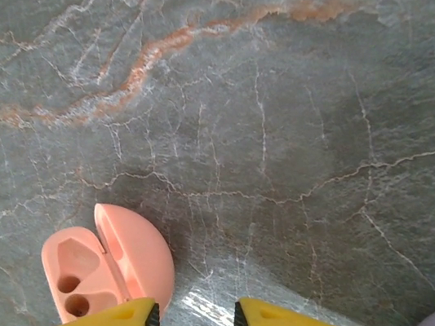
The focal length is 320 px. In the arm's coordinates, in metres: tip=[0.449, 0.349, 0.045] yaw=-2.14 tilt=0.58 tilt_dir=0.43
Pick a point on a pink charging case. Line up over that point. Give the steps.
Pink charging case: at (107, 264)
Spot straight below the gripper: (225, 284)
Offset right in the picture: about -0.035 m
Offset up in the picture: about 0.008 m
Picture right, in the arm's axes = (cos(yaw), sin(yaw)) = (cos(-2.14), sin(-2.14)) = (-0.539, -0.842)
Picture up, in the arm's axes = (-sin(yaw), cos(yaw)) = (0.842, -0.539)
Move = offset right * picture right + offset up * picture up = -0.035 * (-0.539, -0.842) + 0.008 * (0.842, -0.539) = (0.026, 0.025) m
Goal = tip + move = (0.449, 0.349) + (0.026, 0.025) = (0.475, 0.374) m
Distance to move = sqrt(0.026^2 + 0.025^2) = 0.036 m
Lined up already (within 0.02 m)? 0.036 >= 0.02, so no
